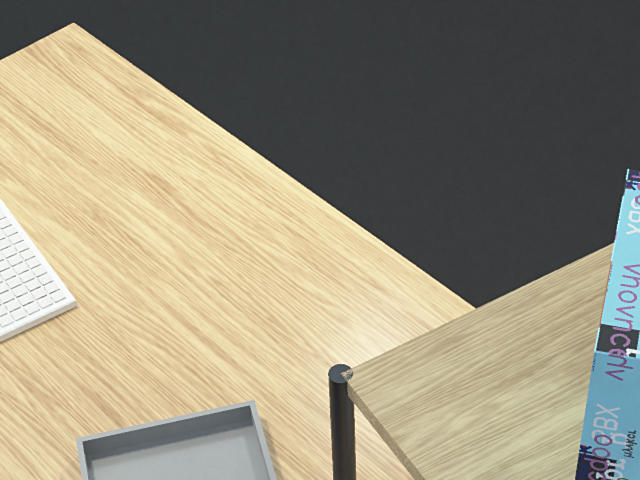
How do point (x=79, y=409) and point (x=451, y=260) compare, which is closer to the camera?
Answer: point (x=79, y=409)
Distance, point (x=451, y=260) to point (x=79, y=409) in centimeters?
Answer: 148cm
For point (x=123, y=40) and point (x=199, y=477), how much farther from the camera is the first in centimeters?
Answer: 206cm
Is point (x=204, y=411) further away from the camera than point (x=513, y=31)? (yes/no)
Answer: no
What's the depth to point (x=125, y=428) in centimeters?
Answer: 170cm
